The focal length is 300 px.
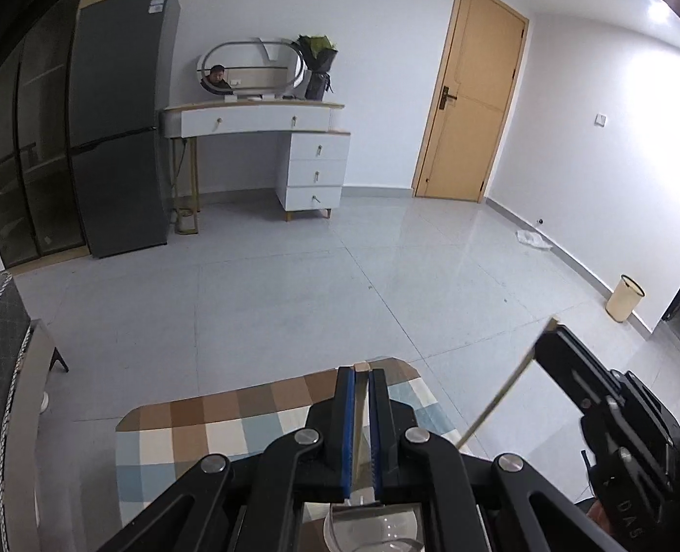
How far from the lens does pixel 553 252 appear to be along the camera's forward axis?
6.983 ft

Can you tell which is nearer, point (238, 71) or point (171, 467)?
point (171, 467)

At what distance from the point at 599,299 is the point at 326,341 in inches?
81.63

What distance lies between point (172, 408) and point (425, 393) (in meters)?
0.447

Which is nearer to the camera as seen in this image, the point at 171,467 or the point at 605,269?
the point at 171,467

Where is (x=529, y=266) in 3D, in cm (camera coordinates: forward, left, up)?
(178.9, -130.3, 9.0)

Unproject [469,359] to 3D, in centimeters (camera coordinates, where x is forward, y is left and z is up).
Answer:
(104.0, -49.5, -31.3)

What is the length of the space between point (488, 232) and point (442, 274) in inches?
37.60

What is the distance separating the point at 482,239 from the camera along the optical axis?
79.54 inches

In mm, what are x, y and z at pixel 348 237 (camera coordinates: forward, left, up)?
(1703, -44, 217)

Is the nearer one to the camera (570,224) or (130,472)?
(130,472)

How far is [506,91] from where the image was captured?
2090 mm

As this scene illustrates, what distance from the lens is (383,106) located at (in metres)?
1.924

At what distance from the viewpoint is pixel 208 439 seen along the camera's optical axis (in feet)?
1.241

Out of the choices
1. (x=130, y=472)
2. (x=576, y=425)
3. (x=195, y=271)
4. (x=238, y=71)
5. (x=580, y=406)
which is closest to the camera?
(x=580, y=406)

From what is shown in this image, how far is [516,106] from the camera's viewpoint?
2.177 metres

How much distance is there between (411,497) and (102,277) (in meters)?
1.620

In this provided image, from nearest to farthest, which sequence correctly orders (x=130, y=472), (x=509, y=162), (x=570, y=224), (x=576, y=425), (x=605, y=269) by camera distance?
(x=130, y=472), (x=576, y=425), (x=605, y=269), (x=570, y=224), (x=509, y=162)

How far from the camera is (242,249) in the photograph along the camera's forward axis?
1463mm

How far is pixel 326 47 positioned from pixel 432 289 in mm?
1496

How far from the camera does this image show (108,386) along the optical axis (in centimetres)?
72.4

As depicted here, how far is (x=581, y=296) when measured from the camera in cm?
160.1

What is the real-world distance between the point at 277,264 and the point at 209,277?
1.071 ft
